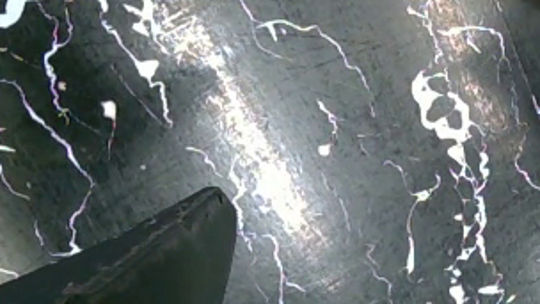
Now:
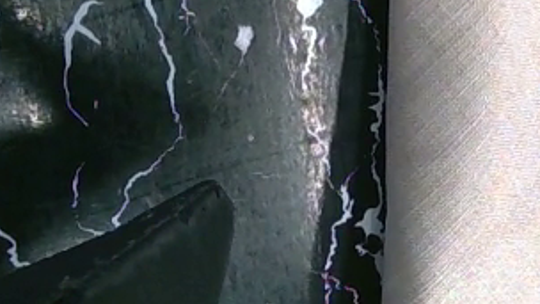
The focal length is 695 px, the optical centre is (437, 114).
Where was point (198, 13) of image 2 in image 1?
[70, 107]
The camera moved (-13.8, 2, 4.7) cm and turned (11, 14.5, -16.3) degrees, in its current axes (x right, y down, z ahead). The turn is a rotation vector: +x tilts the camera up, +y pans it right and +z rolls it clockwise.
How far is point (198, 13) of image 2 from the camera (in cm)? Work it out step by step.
Same point in image 1: (70, 107)
Lens distortion: small
Corrected for the turn = (70, 107) rotated by (-11, -14.5, 16.3) degrees = (-194, 100)
Parallax in x = -194 - 198 = -392 px
Pixels from centre = -194 - 437 = -631 px
Depth = (focal length × move right - pixels from centre × move ahead) / parallax = (695 × (-13.8) - (-631) × 4.7) / (-392) = (-9591 - (-2965.7)) / (-392) = -6625.3 / (-392) = 16.9 cm
